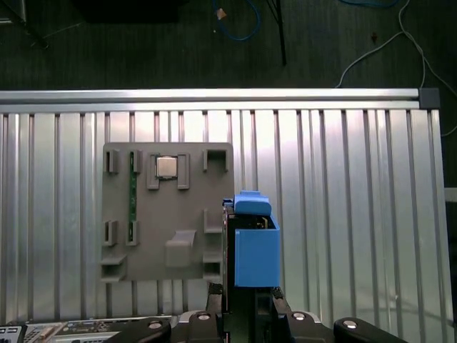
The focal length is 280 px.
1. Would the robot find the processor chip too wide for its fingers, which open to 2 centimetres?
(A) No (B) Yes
(B) Yes
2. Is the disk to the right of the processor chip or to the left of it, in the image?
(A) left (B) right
(B) right
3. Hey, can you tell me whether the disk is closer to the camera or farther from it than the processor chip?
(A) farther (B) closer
(B) closer
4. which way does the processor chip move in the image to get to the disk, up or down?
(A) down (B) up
(A) down
